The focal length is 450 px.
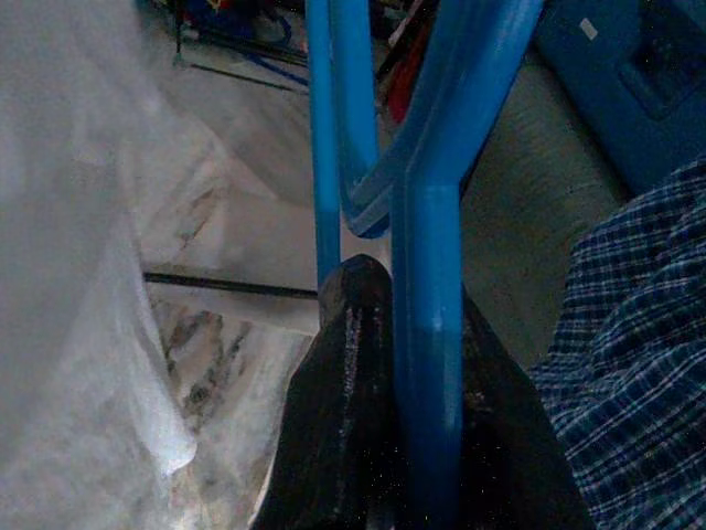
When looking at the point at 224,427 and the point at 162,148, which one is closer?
the point at 224,427

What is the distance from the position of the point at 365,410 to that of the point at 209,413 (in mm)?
683

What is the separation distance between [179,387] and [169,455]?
9.8 cm

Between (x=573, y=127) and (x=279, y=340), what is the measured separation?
578mm

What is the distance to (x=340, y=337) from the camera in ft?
0.218

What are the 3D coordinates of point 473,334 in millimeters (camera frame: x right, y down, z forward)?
(18, 11, 66)

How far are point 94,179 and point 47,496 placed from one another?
516 mm

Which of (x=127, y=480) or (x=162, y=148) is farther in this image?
(x=162, y=148)

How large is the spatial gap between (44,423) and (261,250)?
42.4 cm

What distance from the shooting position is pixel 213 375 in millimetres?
696

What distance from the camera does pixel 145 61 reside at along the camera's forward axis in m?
0.996

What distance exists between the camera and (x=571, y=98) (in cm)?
68.1

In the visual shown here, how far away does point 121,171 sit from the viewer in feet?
2.696

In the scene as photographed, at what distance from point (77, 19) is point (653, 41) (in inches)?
44.48

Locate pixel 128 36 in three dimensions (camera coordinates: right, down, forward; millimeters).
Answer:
(-529, -518, 1021)

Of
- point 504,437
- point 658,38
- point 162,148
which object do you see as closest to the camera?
point 504,437

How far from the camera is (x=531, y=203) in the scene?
66.6 cm

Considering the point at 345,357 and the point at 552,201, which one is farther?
the point at 552,201

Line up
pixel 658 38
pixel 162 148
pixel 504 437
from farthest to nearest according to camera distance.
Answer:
1. pixel 162 148
2. pixel 658 38
3. pixel 504 437

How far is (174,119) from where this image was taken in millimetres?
932

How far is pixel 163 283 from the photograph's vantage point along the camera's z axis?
0.742 m

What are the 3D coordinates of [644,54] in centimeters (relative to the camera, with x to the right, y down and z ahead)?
(38.3, -26.9, 57.8)

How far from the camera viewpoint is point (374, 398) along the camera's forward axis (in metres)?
0.058
